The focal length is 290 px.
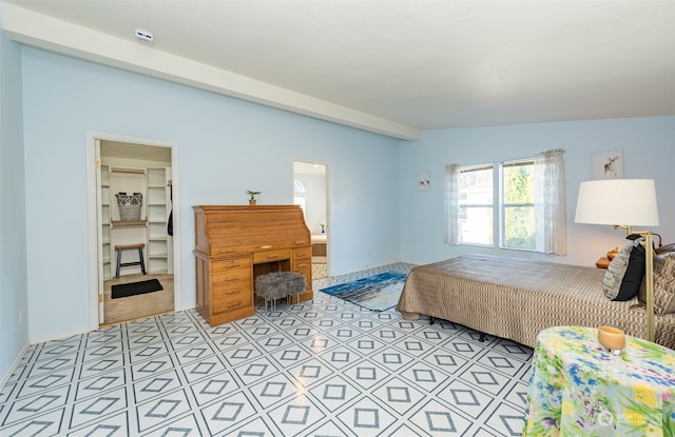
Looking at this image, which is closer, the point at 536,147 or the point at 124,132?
the point at 124,132

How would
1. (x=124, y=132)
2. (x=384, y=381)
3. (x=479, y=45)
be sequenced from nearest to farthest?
(x=384, y=381)
(x=479, y=45)
(x=124, y=132)

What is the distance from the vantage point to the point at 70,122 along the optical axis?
2830 mm

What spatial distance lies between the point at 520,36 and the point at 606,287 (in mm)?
2028

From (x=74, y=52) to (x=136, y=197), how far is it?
353 centimetres

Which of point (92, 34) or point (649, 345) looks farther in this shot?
point (92, 34)

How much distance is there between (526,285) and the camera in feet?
8.20

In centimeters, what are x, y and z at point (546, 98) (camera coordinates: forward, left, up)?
(352, -251, 144)

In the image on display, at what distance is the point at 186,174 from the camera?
355cm

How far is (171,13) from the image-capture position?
223 centimetres

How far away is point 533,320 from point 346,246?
3.45 meters

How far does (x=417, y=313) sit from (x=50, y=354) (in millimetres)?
3417

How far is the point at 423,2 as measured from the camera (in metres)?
2.01

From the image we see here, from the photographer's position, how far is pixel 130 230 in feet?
18.2

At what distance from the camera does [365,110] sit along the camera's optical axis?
4602mm

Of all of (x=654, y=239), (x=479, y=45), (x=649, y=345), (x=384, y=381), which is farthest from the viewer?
(x=654, y=239)

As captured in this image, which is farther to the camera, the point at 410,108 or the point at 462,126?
the point at 462,126

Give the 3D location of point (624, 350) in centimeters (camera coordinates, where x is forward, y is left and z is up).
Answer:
(135, -133, -61)

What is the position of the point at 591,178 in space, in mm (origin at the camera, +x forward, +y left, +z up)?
(4168, -3607, 570)

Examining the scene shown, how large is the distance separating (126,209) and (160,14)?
14.0 ft

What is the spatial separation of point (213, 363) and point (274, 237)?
5.45 ft

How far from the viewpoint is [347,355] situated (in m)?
2.50

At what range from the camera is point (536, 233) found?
4.66 meters
